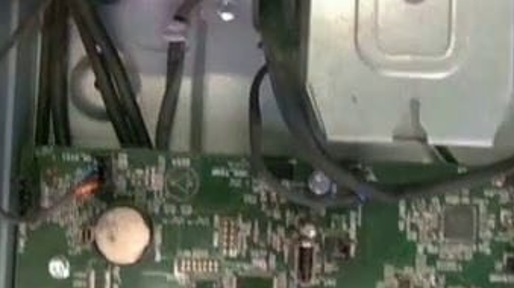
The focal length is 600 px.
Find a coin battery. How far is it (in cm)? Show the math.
Location: (123, 231)
Edge pixels: (102, 214), (143, 255)
Apparent size = √((143 − 102)² + (255 − 214)²) = 58 px
Real size ≈ 2.1 cm
Distance from the camera = focal length × real size ÷ apparent size = 600 × 2.1 ÷ 58 = 21.7 cm
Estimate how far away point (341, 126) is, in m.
0.139
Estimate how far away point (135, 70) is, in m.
0.238
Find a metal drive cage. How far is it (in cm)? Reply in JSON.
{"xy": [410, 6], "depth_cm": 14.0}
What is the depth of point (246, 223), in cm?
22.1
